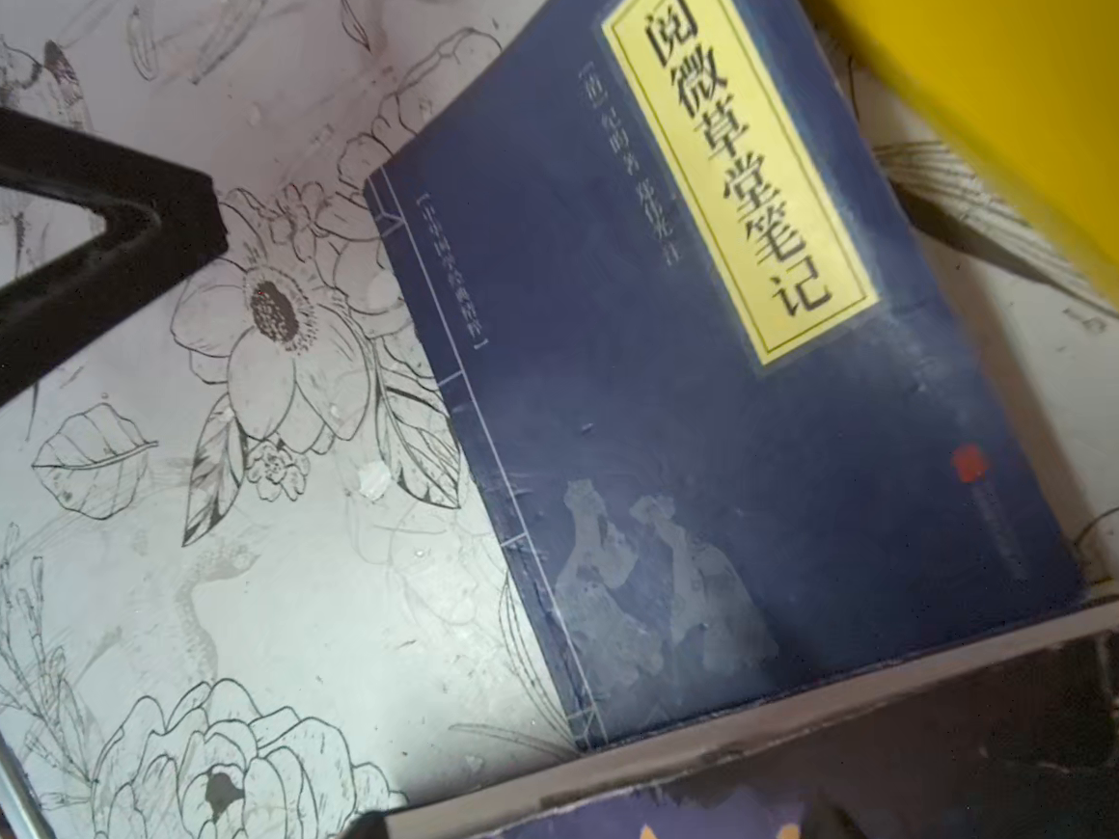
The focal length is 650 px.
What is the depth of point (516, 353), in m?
0.187
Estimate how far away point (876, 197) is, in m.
0.146
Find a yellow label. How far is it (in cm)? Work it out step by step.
Location: (763, 209)
Edge pixels: (672, 169), (787, 113)
Size in pixels = sqrt((787 - 672)^2 + (169 - 113)^2) = 128 px
Physical size ≈ 2.9 cm
Distance = focal length * physical size / size in pixels = 650 * 2.9 / 128 = 14.7 cm
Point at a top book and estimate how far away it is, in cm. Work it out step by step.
Location: (770, 514)
Edge pixels: (452, 425), (910, 231)
Size in pixels = sqrt((910 - 452)^2 + (425 - 231)^2) = 497 px
Physical size ≈ 12.9 cm
Distance = focal length * physical size / size in pixels = 650 * 12.9 / 497 = 16.9 cm
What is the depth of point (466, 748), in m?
0.198
